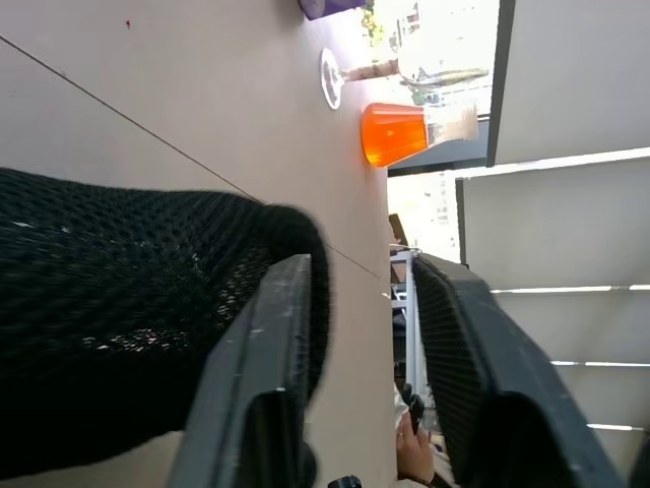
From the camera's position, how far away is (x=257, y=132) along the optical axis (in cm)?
28.3

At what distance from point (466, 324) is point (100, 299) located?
72 millimetres

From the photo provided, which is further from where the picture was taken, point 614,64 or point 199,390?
point 614,64

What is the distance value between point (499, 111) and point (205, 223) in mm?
1152

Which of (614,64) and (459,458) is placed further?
(614,64)

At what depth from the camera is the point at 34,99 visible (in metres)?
0.133

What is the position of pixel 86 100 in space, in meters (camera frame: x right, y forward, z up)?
(-0.093, 0.153, 0.054)

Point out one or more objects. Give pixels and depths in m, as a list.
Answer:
- soft black drawstring pouch (132, 305): 0.085 m

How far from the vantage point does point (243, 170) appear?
26.0 cm

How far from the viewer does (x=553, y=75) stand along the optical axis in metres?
0.935

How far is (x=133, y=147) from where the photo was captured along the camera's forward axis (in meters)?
0.173

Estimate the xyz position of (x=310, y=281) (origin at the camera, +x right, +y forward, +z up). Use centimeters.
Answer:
(-0.4, 9.7, -1.0)

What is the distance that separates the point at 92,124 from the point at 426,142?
0.492m

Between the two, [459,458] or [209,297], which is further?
[209,297]

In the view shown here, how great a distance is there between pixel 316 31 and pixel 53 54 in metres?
0.337

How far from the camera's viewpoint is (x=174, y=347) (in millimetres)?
83

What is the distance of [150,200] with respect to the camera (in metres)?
0.103

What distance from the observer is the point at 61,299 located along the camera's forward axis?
79 mm
